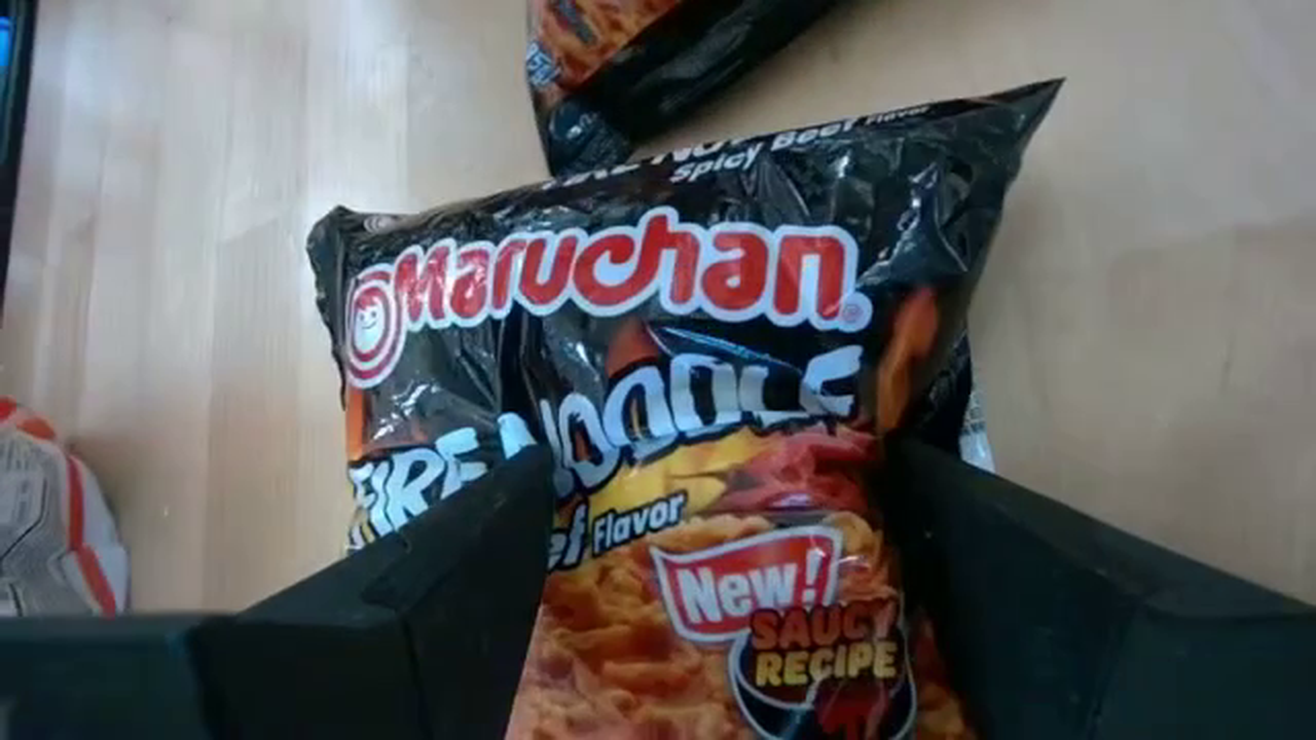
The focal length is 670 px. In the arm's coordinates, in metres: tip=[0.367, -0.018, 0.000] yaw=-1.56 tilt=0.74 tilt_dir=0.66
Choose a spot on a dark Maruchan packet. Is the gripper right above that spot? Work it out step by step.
Dark Maruchan packet: pixel (679, 391)
Where the gripper would land: (721, 484)
Error right in the image ≈ 0.005 m (as if seen from straight overhead; perspective puts the point's pixel left of the landing spot)
Error up in the image ≈ 0.011 m
Image right, in the arm's axes = (cos(yaw), sin(yaw)) = (cos(-1.56), sin(-1.56)) = (0.011, -1.000)
Image up, in the arm's axes = (-sin(yaw), cos(yaw)) = (1.000, 0.011)
Move = error right × image right + error up × image up = 0.005 × (0.011, -1.000) + 0.011 × (1.000, 0.011) = (0.011, -0.005) m
New position = tip + move = (0.367, -0.018) + (0.011, -0.005) = (0.378, -0.023) m
Distance to move = √(0.011² + (-0.005)²) = 0.012 m
Lined up (within 0.02 m)? 0.012 < 0.02, so yes
